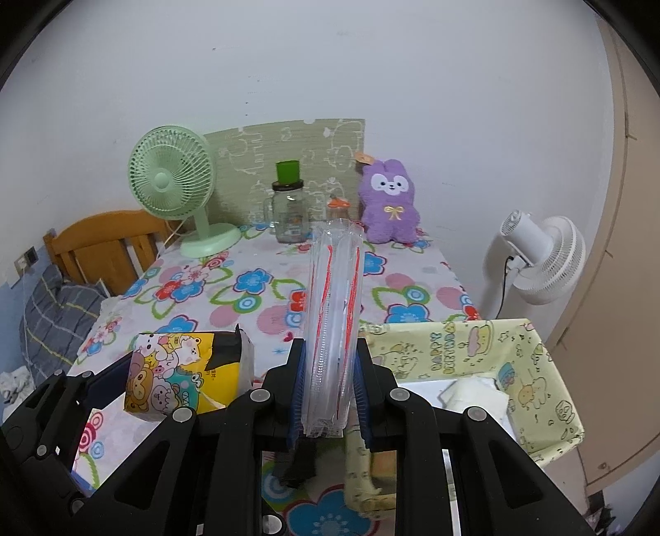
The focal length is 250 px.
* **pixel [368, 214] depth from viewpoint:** 57.5 centimeters
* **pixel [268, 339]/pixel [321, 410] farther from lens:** pixel [268, 339]
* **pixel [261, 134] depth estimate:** 57.1 centimeters
